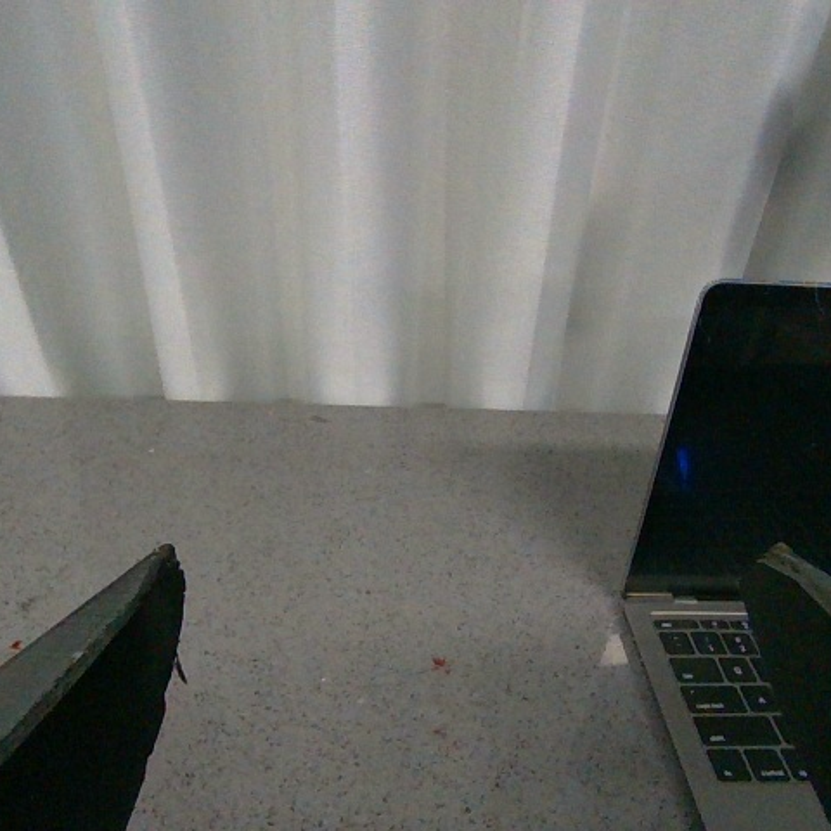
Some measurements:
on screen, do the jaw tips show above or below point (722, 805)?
In the frame, the jaw tips are above point (722, 805).
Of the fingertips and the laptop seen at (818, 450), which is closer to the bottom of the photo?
The fingertips are nearer the bottom of the photo than the laptop seen at (818, 450).
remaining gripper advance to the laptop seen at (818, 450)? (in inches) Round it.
10 in in the pointing direction.
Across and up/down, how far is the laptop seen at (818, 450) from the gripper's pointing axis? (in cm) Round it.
Move 22 cm to the right and 13 cm down.
